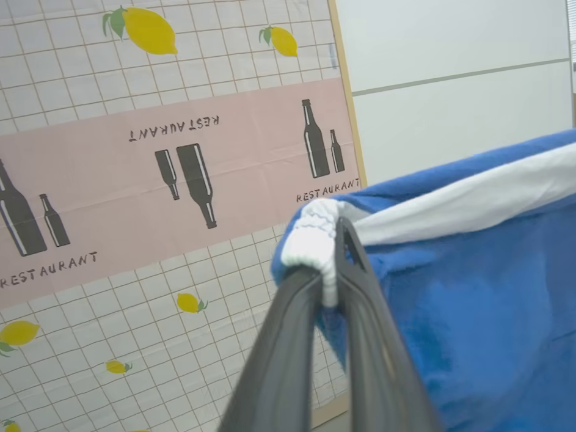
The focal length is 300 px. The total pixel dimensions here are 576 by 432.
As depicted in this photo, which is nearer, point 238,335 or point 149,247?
point 149,247

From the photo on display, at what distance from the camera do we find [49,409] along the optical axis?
2.132 ft

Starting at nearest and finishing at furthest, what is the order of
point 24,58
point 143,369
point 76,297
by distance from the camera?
point 24,58 < point 76,297 < point 143,369

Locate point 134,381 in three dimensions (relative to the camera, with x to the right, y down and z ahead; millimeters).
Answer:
(-340, 368, 689)

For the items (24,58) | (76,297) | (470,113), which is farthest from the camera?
(470,113)

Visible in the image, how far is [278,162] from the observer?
69.8 centimetres

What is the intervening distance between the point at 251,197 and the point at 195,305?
10.93 inches

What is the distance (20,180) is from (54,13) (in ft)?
1.01

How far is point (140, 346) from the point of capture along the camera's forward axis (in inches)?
26.79

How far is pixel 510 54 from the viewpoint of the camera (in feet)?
2.91

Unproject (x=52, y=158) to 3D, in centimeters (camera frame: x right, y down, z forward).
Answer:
(-43.5, -10.7, 57.4)

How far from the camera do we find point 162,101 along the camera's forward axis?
1.995ft

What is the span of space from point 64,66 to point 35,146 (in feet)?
0.51

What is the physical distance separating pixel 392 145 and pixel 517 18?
650mm

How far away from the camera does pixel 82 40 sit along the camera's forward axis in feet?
1.81

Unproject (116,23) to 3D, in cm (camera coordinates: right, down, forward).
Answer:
(-32.3, -36.2, 56.1)

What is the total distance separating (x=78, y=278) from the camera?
622 millimetres

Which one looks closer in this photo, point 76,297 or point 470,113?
point 76,297

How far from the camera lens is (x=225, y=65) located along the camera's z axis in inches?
24.68

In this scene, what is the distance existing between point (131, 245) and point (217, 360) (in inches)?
13.38

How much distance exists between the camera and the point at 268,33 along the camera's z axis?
0.64 m

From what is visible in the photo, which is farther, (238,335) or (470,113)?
(470,113)

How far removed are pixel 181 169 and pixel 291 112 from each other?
27.4 centimetres
